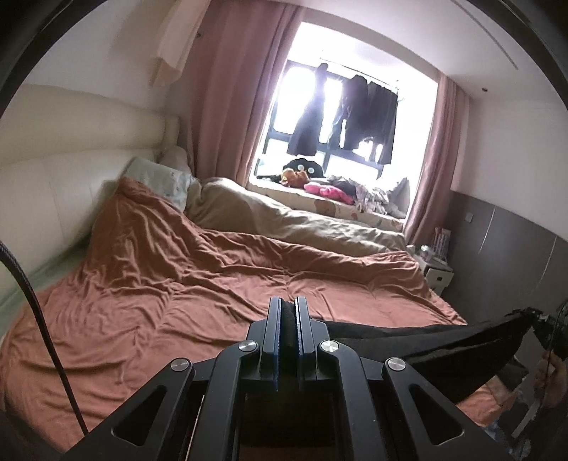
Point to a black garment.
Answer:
(443, 340)

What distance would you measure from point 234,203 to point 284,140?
4.372 ft

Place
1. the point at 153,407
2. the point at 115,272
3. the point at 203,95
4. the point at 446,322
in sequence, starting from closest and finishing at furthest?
the point at 153,407
the point at 115,272
the point at 446,322
the point at 203,95

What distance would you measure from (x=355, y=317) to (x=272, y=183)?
1501 mm

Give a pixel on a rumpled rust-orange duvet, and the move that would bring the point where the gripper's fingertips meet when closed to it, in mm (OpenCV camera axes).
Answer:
(178, 284), offset (-359, 100, 524)

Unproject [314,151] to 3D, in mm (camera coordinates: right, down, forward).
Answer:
(276, -889, 1963)

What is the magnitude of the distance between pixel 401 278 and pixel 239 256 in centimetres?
80.9

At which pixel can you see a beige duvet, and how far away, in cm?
(301, 220), 128.9 cm

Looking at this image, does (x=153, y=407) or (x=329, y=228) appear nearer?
(x=153, y=407)

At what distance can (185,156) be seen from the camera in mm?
1329

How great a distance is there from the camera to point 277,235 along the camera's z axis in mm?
1173

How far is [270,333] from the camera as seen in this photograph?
0.09m

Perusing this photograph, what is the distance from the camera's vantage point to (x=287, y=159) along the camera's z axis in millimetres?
2216

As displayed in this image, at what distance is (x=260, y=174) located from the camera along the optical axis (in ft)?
6.82

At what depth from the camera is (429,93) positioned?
150.3 cm

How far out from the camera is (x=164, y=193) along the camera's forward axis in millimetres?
941

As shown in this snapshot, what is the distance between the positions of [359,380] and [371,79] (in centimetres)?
257.6

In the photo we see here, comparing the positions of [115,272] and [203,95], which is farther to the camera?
[203,95]

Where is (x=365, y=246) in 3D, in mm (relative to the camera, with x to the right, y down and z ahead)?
(469, 15, 1218)

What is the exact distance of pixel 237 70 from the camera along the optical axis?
3.618 feet
